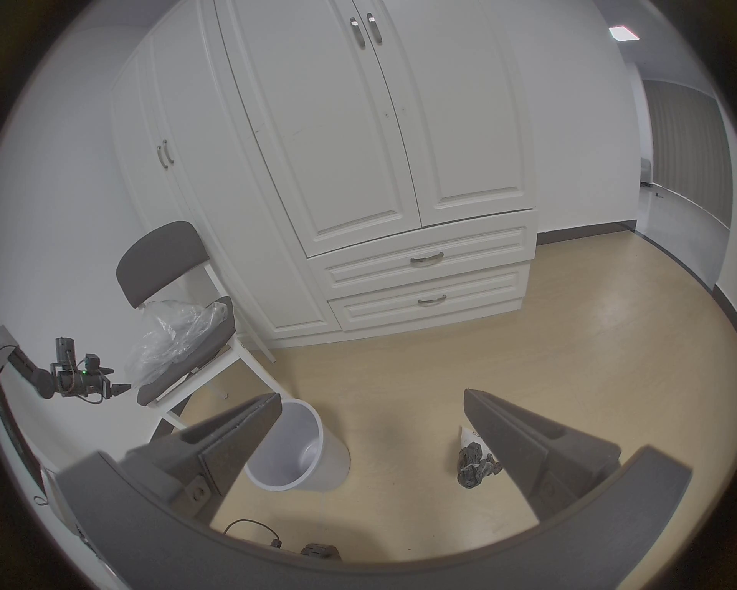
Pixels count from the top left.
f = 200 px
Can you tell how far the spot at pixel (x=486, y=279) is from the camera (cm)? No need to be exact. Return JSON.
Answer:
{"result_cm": 67}
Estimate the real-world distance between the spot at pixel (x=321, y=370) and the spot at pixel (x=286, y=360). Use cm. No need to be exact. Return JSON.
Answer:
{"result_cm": 24}
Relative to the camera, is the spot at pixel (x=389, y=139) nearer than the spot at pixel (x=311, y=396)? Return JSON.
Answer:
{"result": true}
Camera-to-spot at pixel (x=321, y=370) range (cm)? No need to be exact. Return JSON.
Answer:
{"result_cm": 83}
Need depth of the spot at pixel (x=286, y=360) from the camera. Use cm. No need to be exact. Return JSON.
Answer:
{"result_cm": 94}
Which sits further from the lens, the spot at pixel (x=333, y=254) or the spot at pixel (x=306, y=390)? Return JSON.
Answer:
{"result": "spot at pixel (x=306, y=390)"}
